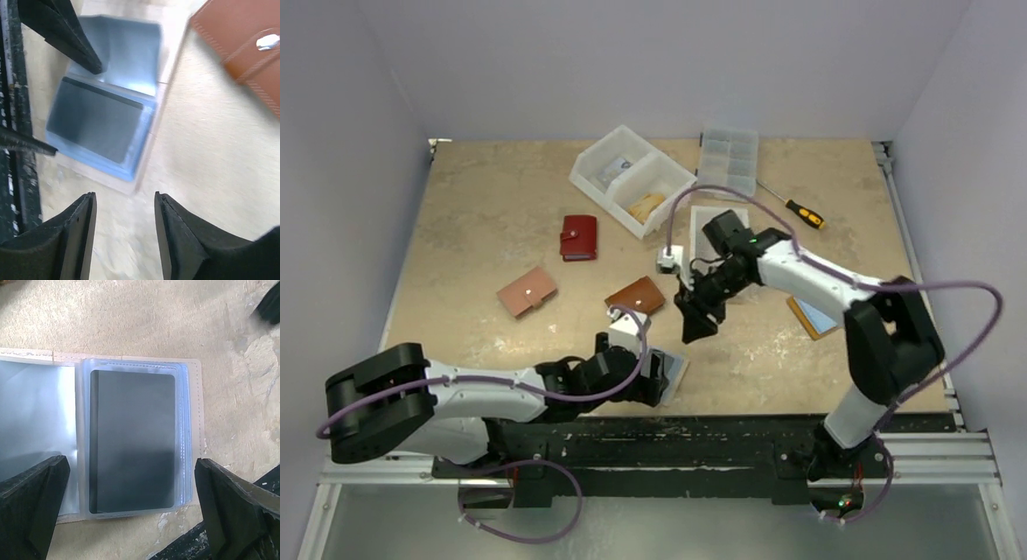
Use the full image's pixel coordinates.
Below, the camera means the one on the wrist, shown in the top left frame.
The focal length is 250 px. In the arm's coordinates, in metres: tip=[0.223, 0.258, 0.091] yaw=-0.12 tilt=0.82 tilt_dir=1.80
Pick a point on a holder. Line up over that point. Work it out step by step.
Holder: at (104, 125)
Spot straight below the gripper: (156, 168)
Offset right in the image ≈ -0.048 m
Offset up in the image ≈ 0.038 m
Image right, in the arm's axes = (cos(yaw), sin(yaw)) = (cos(-0.12), sin(-0.12)) = (0.993, -0.120)
Image up, in the arm's axes = (-sin(yaw), cos(yaw)) = (0.120, 0.993)
Move = offset right × image right + offset up × image up = -0.048 × (0.993, -0.120) + 0.038 × (0.120, 0.993) = (-0.043, 0.043) m
New position = tip + move = (0.223, 0.258) + (-0.043, 0.043) = (0.180, 0.301) m
Distance to move = √((-0.043)² + 0.043²) = 0.061 m
Already lined up (within 0.02 m)? 0.061 ≥ 0.02, so no
